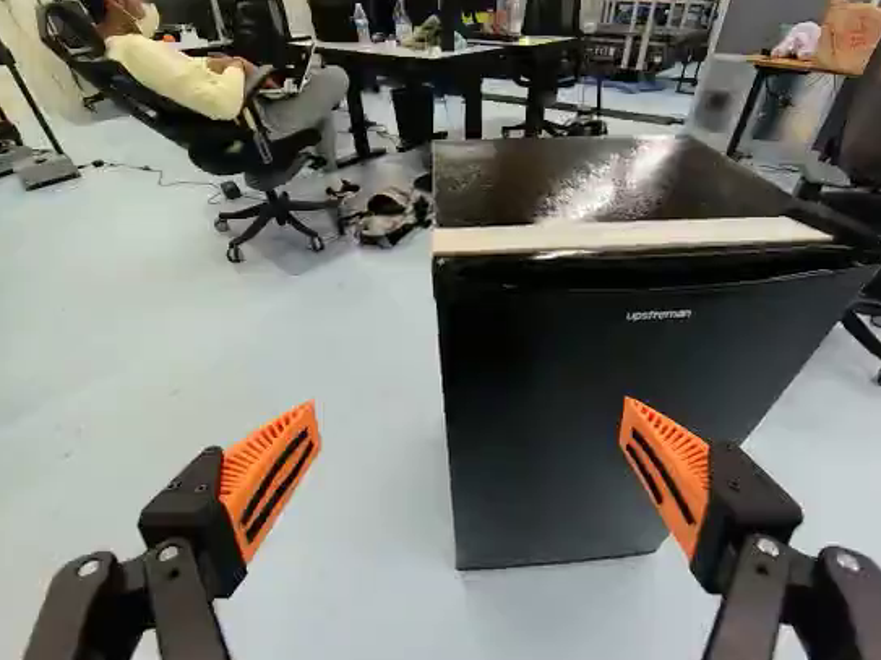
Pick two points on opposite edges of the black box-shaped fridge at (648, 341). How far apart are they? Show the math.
Real span ~ 45.7 cm
Endpoints: (441, 357), (831, 327)
Span in the image = sqrt((831 - 441)**2 + (357 - 327)**2) = 391 px
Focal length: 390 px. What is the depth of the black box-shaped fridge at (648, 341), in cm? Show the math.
Depth = focal length * real span / span in the image = 390 * 45.7 / 391 = 45.6 cm
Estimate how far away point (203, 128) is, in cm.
144.6
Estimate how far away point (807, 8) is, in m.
2.407
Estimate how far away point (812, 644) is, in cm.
9.9
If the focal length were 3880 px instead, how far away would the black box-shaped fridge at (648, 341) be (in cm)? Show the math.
Depth = focal length * real span / span in the image = 3880 * 45.7 / 391 = 453.5 cm
